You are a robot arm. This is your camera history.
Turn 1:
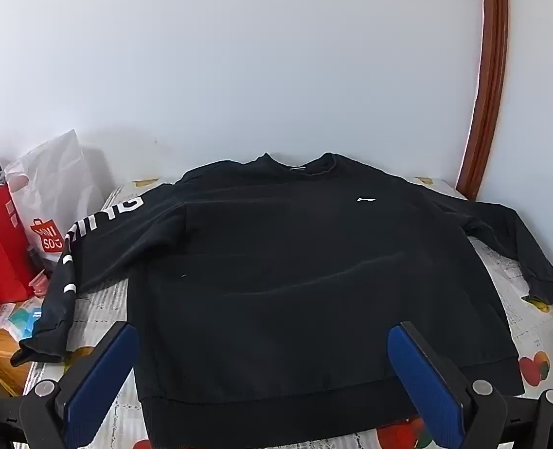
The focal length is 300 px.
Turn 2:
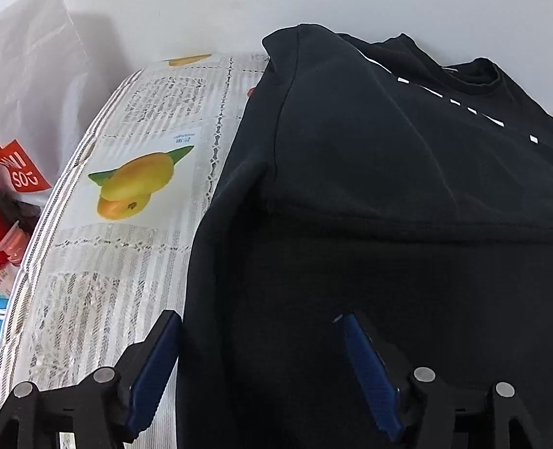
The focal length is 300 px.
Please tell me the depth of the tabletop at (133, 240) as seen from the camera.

0.175 meters.

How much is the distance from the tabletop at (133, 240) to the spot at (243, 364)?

0.106 meters.

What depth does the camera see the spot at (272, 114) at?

0.214 meters.

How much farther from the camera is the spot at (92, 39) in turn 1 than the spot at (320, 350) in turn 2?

0.366 meters.

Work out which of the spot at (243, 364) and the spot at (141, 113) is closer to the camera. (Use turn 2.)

The spot at (243, 364).

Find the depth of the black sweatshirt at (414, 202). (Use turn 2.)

0.193 meters.

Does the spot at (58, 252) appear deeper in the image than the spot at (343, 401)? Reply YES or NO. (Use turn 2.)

YES.

